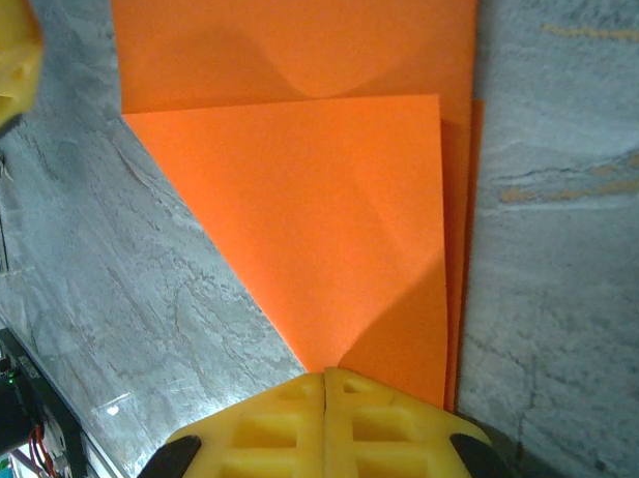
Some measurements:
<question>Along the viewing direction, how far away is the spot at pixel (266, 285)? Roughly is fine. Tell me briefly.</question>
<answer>The spot at pixel (266, 285) lies at roughly 0.10 metres from the camera.</answer>
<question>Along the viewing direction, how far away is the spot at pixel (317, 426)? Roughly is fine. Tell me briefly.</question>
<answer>The spot at pixel (317, 426) lies at roughly 0.07 metres from the camera.</answer>
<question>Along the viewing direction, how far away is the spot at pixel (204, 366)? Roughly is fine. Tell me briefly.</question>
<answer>The spot at pixel (204, 366) lies at roughly 0.14 metres from the camera.</answer>
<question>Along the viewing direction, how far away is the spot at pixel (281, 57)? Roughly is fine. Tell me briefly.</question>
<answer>The spot at pixel (281, 57) lies at roughly 0.08 metres from the camera.</answer>
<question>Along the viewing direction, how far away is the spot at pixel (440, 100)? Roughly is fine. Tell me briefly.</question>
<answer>The spot at pixel (440, 100) lies at roughly 0.06 metres from the camera.</answer>
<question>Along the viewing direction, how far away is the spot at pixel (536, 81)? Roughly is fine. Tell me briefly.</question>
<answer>The spot at pixel (536, 81) lies at roughly 0.05 metres from the camera.</answer>
